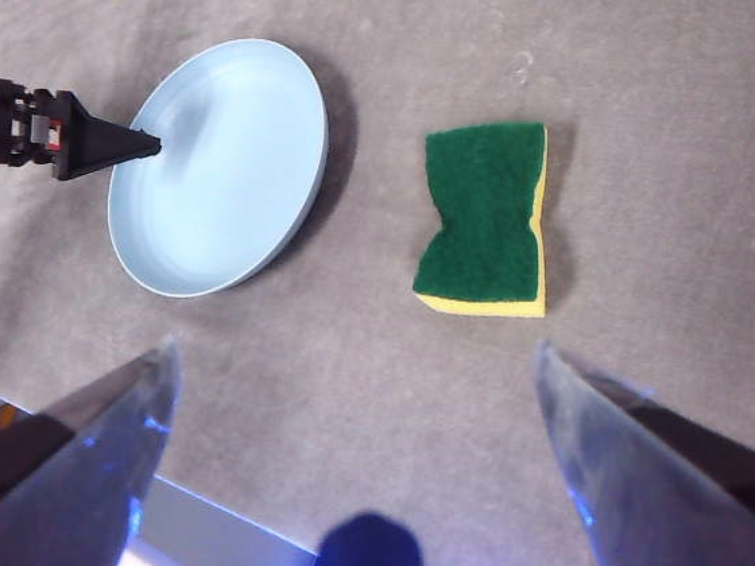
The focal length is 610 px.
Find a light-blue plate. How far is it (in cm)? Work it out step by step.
Position in the image: (204, 212)
Edges: (169, 296), (271, 42)
Size in pixels = sqrt((271 - 169)**2 + (296 - 42)**2) = 274 px
Actual size ~ 19.8 cm
Distance from the camera = focal length * actual size / size in pixels = 610 * 19.8 / 274 = 44.1 cm
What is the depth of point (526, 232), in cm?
31.4
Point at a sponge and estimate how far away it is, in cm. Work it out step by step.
Position in the image: (481, 263)
Edges: (478, 314), (481, 125)
Size in pixels = sqrt((481 - 478)**2 + (314 - 125)**2) = 189 px
Actual size ~ 10.3 cm
Distance from the camera = focal length * actual size / size in pixels = 610 * 10.3 / 189 = 33.2 cm
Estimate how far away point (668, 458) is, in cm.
7.0
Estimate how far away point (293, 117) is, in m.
0.441
